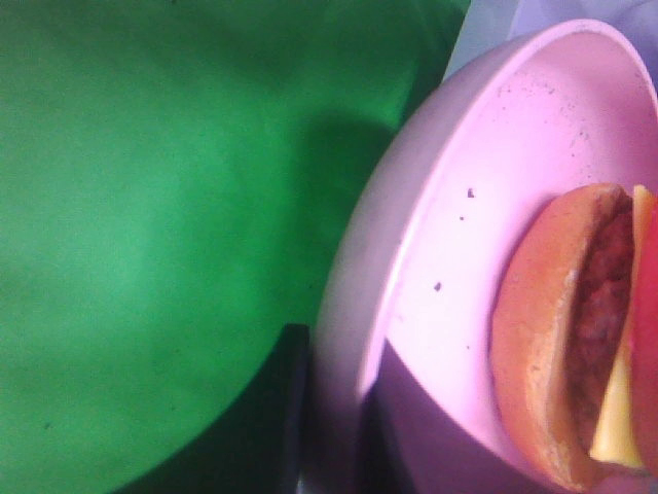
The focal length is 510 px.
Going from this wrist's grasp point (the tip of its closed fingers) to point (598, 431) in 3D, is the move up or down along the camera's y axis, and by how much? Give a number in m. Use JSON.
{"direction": "down", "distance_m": 0.023}

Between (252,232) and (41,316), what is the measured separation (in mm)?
81

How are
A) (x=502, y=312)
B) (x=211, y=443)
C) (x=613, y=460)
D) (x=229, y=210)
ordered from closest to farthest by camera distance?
1. (x=211, y=443)
2. (x=613, y=460)
3. (x=502, y=312)
4. (x=229, y=210)

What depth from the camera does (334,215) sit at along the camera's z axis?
241 millimetres

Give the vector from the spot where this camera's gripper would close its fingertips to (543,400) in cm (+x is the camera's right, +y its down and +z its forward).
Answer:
(6.1, 1.8, 2.9)

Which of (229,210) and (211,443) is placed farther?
(229,210)

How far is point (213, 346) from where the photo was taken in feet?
0.662

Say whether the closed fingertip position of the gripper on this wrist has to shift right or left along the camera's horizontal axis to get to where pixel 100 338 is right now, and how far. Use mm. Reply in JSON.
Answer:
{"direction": "left", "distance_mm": 74}

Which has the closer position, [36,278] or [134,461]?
[36,278]

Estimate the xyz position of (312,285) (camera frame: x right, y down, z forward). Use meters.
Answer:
(-0.008, 0.026, 0.235)

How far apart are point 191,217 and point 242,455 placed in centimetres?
13.2

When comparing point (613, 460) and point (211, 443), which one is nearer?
point (211, 443)

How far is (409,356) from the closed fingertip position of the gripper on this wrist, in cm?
2.9

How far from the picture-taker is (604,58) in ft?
0.480

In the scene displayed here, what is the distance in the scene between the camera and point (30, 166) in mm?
149

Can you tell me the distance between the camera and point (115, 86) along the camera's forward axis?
0.163 meters

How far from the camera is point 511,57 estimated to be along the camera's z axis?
105 mm

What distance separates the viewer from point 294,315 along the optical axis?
23.0cm

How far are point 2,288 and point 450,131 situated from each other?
0.131 m

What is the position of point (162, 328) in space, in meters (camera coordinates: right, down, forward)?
(-0.059, 0.036, 0.184)

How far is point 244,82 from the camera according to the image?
0.197 metres

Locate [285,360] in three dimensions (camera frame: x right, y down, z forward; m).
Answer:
(-0.008, 0.024, 0.095)

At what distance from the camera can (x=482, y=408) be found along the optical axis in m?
0.166

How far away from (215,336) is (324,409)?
0.388 feet

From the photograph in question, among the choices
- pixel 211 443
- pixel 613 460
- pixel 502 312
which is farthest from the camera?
pixel 502 312

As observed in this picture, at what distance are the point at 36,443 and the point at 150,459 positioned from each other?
41 millimetres

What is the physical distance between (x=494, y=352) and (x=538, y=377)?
0.73 inches
